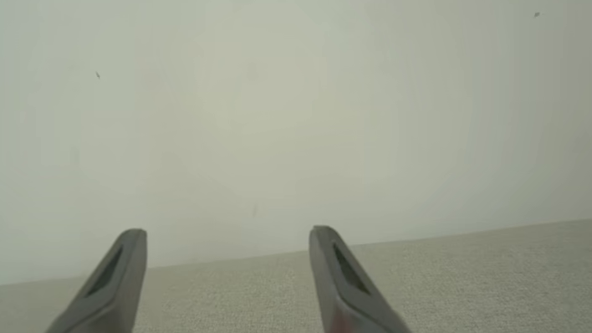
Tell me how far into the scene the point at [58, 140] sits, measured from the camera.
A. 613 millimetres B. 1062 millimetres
A
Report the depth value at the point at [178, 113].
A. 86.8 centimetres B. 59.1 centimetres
B
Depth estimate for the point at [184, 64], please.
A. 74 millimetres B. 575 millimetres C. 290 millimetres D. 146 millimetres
B
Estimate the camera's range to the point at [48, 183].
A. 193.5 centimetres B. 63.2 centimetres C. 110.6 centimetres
B
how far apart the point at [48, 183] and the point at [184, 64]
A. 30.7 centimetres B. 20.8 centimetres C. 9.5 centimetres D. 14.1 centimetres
A
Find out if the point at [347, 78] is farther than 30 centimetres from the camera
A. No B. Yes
B
